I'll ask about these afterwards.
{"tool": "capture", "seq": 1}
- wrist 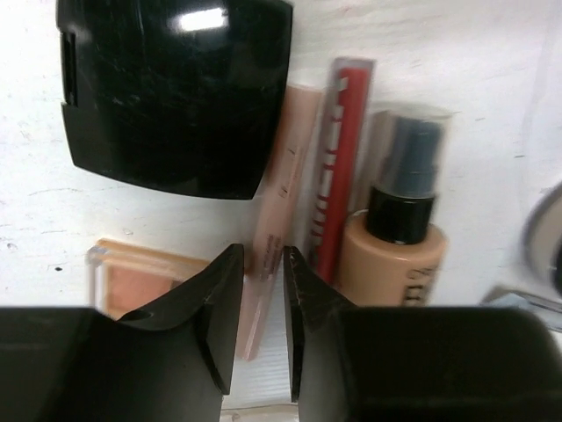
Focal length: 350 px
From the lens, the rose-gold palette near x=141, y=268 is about 15.4cm away.
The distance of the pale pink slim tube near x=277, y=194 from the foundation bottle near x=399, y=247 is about 4.8cm.
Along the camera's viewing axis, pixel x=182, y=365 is 6.4cm out.
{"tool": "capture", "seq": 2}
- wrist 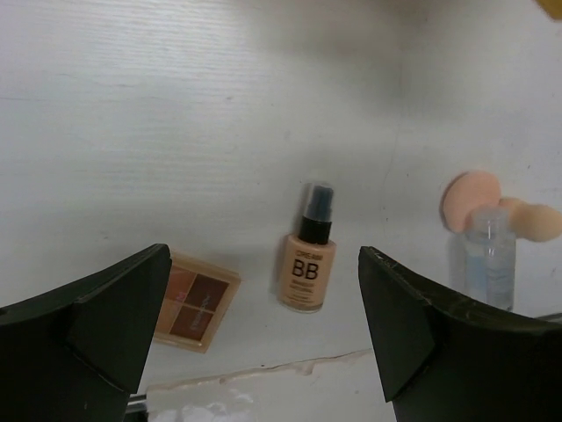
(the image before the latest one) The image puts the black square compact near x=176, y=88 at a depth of 10.1cm.
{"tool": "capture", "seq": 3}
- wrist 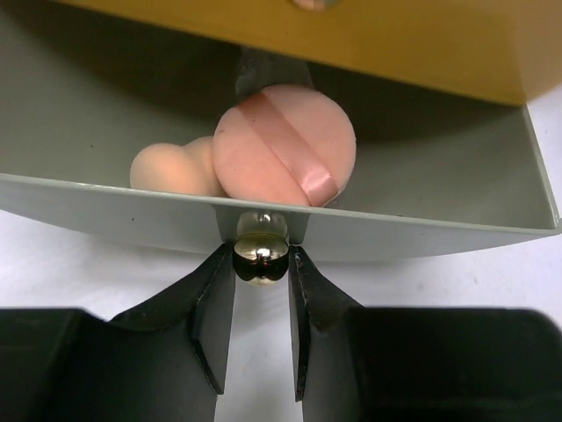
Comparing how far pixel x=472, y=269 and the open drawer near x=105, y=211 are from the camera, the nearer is the open drawer near x=105, y=211.
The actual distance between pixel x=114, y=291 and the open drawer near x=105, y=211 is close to 7.8cm.
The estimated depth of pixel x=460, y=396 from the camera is 2.9cm.
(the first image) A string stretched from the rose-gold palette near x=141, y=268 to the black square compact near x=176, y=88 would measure 8.7cm.
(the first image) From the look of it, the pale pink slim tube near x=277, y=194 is 13.2cm from the camera.
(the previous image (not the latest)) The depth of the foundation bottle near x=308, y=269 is 25.3cm.
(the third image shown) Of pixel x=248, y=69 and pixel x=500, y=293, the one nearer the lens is pixel x=248, y=69.
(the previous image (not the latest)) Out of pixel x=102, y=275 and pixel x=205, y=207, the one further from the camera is pixel x=205, y=207.
